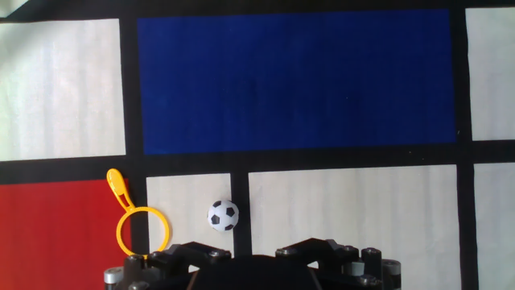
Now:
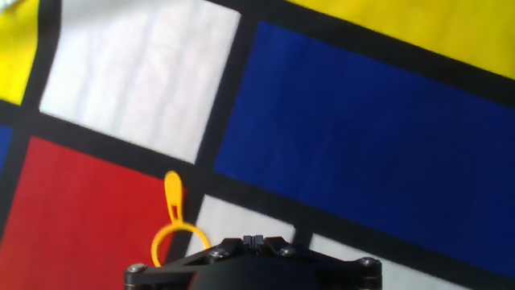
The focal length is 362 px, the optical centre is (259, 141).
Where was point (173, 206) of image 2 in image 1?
[121, 195]
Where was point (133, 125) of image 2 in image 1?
[64, 143]
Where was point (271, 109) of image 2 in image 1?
[173, 86]
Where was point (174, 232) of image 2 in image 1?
[129, 216]
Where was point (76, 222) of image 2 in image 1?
[45, 244]
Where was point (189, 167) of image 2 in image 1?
[123, 159]
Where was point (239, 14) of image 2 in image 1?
[118, 20]
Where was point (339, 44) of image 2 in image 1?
[207, 13]
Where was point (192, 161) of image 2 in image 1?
[124, 153]
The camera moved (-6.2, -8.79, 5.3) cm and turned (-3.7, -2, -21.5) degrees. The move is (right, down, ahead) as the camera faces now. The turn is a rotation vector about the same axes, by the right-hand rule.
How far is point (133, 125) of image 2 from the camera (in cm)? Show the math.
In image 1: (64, 143)
Lens distortion: small
Corrected for the turn = (64, 143) rotated by (3.7, 2, 21.5) degrees = (95, 52)
Shift in y = 52 - 125 = -73 px
Pixels from centre = 52 - 141 = -89 px
Depth = (focal length * move down - pixels from centre * move ahead) / shift = (362 * (-8.79) - (-89) * 5.3) / (-73) = (-3181.98 - (-471.7)) / (-73) = -2710.28 / (-73) = 37.1 cm
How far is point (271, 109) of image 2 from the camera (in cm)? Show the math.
In image 1: (173, 86)
Lens distortion: small
Corrected for the turn = (173, 86) rotated by (3.7, 2, 21.5) degrees = (215, 37)
Shift in y = 37 - 109 = -72 px
Pixels from centre = 37 - 141 = -104 px
Depth = (focal length * move down - pixels from centre * move ahead) / shift = (362 * (-8.79) - (-104) * 5.3) / (-72) = (-3181.98 - (-551.2)) / (-72) = -2630.78 / (-72) = 36.5 cm
